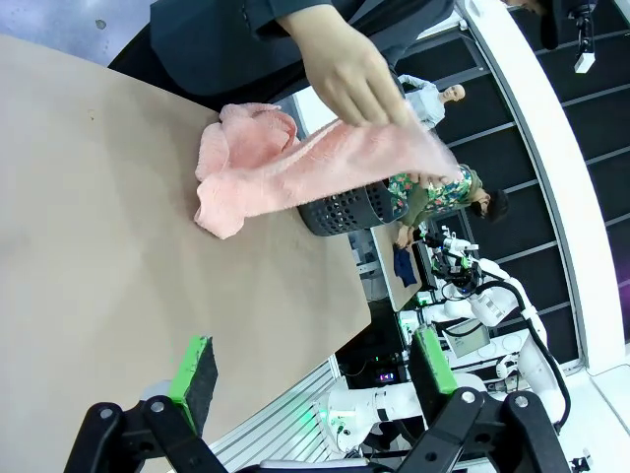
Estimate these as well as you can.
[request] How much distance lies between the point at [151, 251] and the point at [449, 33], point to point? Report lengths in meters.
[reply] Looks like 5.622 meters.
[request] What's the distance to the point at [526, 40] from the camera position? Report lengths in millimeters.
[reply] Around 3879 millimeters.
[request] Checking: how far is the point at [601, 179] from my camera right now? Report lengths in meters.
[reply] It's about 3.590 meters away.
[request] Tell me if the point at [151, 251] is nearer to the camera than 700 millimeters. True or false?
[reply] True.
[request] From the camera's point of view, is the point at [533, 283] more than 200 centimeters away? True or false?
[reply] True.
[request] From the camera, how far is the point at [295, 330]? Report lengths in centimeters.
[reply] Its depth is about 75.3 centimeters.
